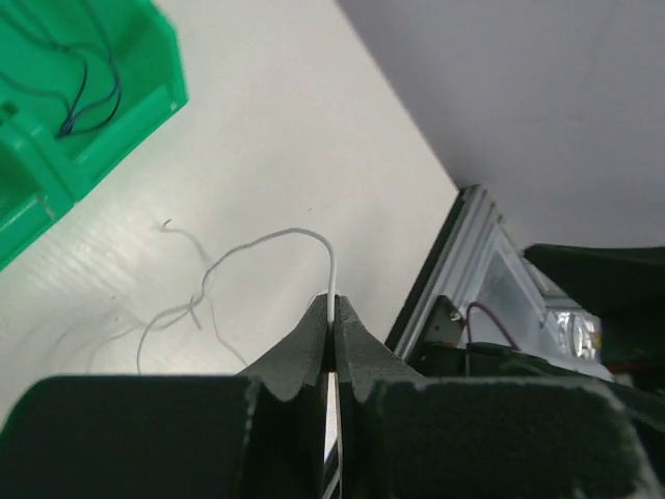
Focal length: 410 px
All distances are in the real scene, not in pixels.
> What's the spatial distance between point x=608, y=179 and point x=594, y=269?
14.6 inches
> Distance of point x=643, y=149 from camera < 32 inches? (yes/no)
Yes
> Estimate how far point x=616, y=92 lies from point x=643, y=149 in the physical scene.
3.4 inches
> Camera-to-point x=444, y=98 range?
22.4 inches
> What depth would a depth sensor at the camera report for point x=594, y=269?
10.1 inches
